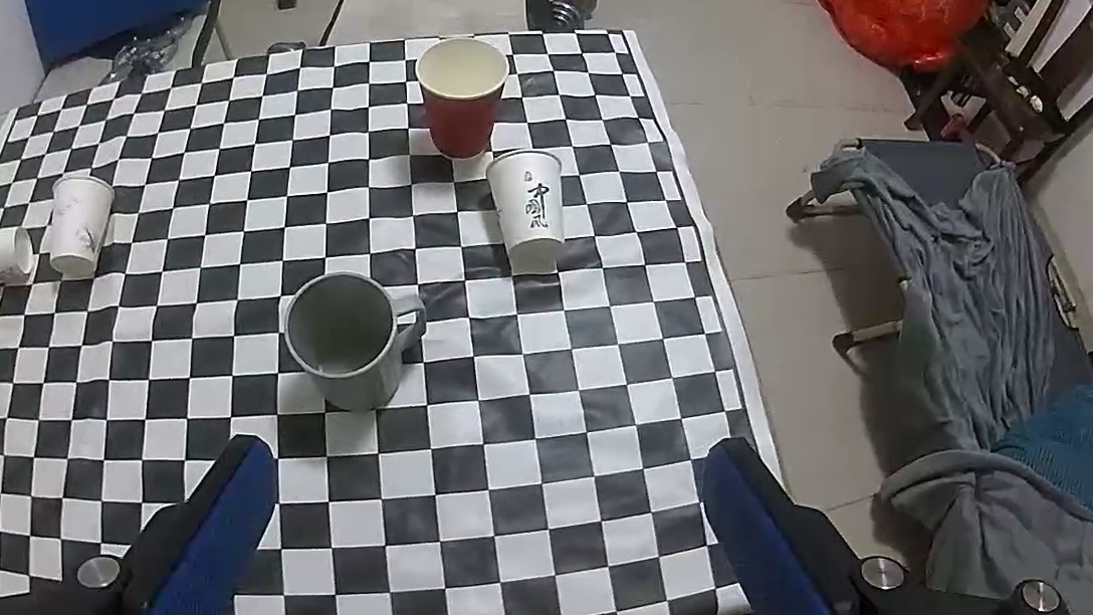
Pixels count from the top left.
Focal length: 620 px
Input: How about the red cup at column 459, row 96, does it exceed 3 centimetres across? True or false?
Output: true
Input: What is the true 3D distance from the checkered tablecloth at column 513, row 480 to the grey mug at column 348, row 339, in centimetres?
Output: approx. 18.9 centimetres
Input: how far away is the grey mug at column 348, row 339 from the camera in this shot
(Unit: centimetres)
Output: approx. 51.7 centimetres
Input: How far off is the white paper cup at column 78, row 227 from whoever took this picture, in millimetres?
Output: approx. 560 millimetres
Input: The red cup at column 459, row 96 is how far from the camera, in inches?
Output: approx. 23.5 inches
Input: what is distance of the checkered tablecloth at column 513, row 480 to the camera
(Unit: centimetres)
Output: approx. 52.0 centimetres
